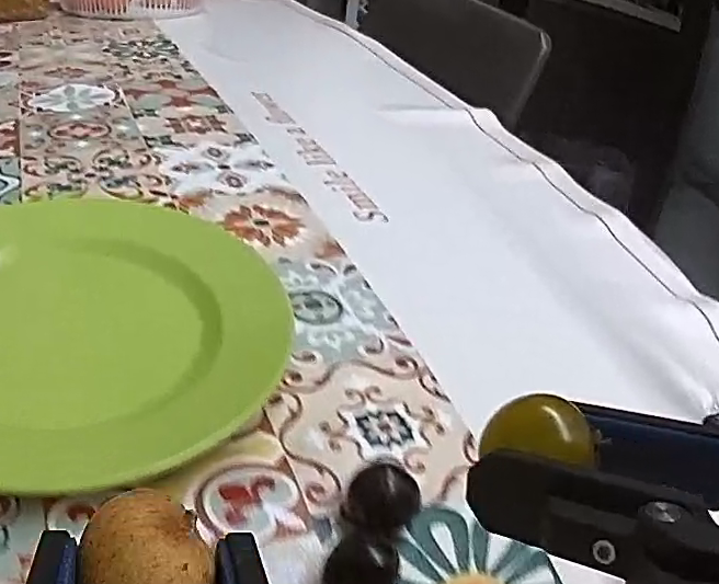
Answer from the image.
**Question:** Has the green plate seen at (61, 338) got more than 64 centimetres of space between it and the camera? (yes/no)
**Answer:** No.

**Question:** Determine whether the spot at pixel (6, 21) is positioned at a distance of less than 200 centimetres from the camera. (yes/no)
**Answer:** Yes.

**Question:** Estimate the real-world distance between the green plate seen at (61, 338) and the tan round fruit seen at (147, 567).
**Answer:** The vector from the green plate seen at (61, 338) to the tan round fruit seen at (147, 567) has a length of 22.5 centimetres.

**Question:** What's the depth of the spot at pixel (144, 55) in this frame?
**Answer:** The picture puts the spot at pixel (144, 55) at a depth of 74.0 centimetres.

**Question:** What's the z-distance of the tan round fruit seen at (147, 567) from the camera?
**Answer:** The distance from the camera to the tan round fruit seen at (147, 567) is 9.9 centimetres.

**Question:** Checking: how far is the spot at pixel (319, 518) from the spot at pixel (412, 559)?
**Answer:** The distance separating the spot at pixel (319, 518) and the spot at pixel (412, 559) is roughly 4.0 centimetres.

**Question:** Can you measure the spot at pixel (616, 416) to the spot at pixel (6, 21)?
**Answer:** A string stretched from the spot at pixel (616, 416) to the spot at pixel (6, 21) would measure 100.7 centimetres.

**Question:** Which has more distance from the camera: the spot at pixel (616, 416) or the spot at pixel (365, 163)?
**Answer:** Looking at the spot at pixel (365, 163) and the spot at pixel (616, 416), the one further back is the spot at pixel (365, 163).

